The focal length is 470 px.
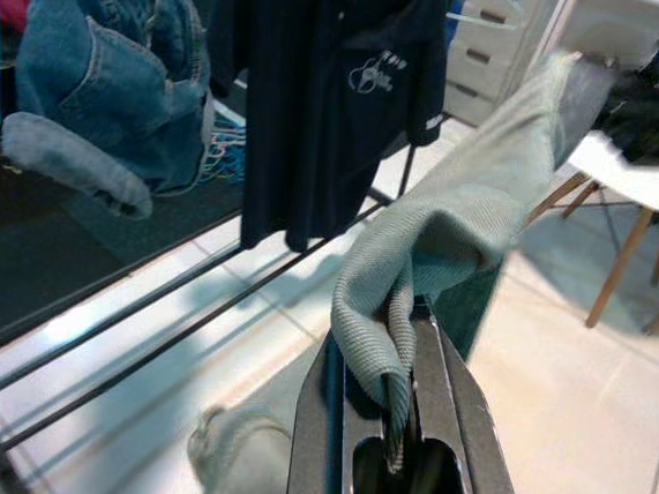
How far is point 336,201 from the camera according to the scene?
0.913 meters

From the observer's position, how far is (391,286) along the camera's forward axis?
83mm

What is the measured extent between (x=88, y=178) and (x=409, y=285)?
15.09 inches

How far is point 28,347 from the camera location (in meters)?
0.937

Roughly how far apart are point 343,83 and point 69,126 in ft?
1.563

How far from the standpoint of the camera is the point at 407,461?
67 millimetres

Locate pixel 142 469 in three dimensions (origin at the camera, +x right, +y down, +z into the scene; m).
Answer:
(-0.320, 0.380, 0.820)

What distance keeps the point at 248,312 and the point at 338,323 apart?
1015mm

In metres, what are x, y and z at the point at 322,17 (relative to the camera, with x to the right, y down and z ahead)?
(-0.010, -0.346, 0.689)

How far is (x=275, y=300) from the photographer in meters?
1.101

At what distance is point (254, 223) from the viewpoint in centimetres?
90.3

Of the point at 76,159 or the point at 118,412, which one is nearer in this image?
the point at 76,159

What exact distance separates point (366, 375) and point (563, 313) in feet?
4.322

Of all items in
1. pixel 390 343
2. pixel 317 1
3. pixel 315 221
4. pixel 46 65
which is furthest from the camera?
pixel 315 221

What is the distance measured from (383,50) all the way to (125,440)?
80.5cm

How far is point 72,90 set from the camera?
14.48 inches

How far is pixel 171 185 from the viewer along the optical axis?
22.40 inches

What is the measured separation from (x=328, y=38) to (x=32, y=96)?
1.553ft

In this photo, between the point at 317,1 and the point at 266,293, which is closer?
the point at 317,1

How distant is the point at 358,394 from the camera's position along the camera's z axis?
0.073 metres

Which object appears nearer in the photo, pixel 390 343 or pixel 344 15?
pixel 390 343

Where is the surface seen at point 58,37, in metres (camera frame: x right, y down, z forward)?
(-0.205, -0.159, 0.354)

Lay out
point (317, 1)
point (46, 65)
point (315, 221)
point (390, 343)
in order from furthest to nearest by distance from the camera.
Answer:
point (315, 221), point (317, 1), point (46, 65), point (390, 343)
